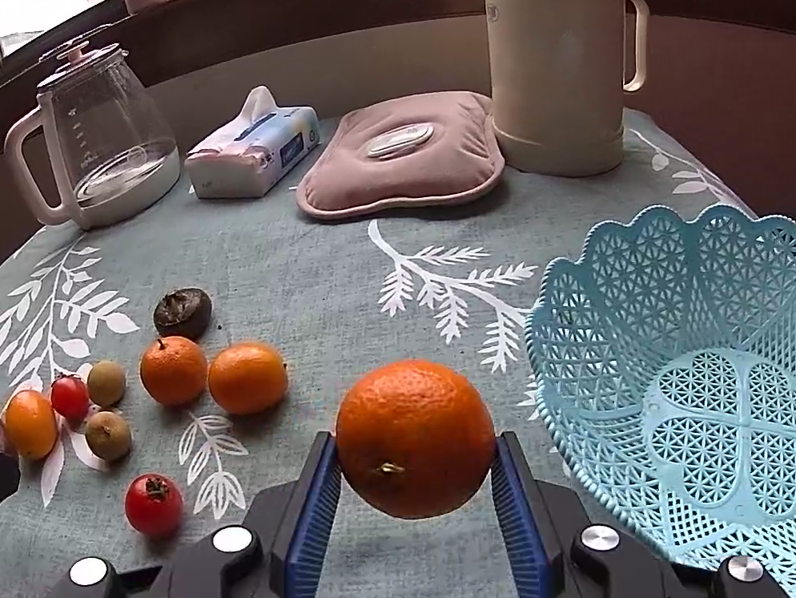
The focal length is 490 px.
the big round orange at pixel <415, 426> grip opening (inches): 1.5
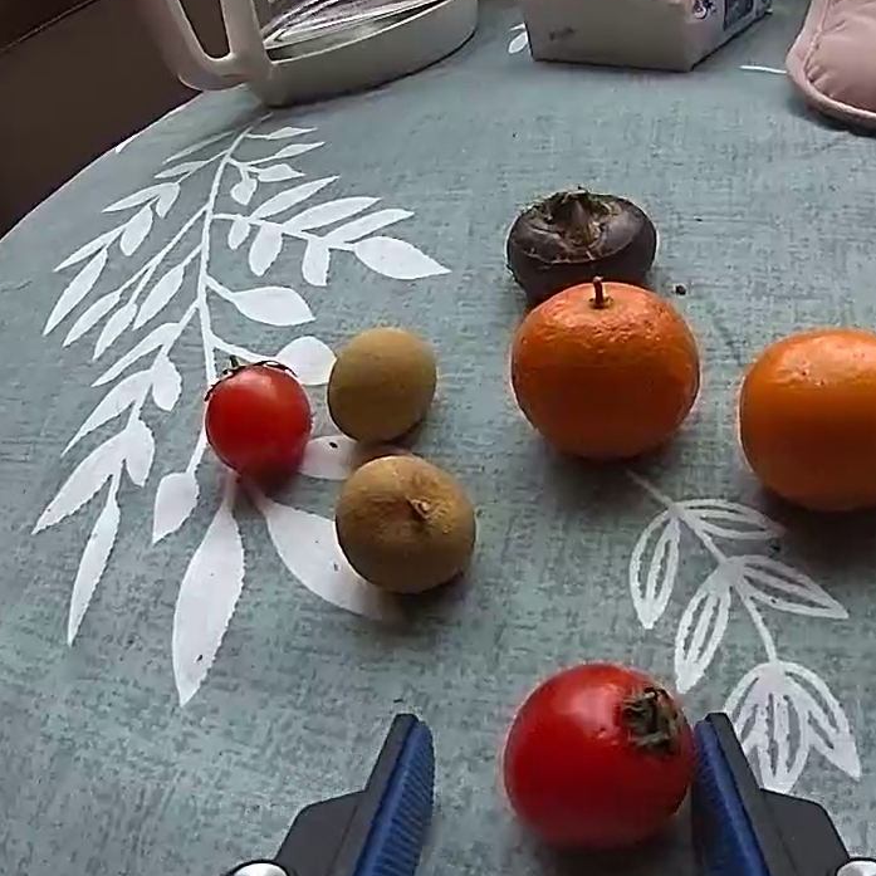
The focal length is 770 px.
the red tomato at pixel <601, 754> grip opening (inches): 1.1
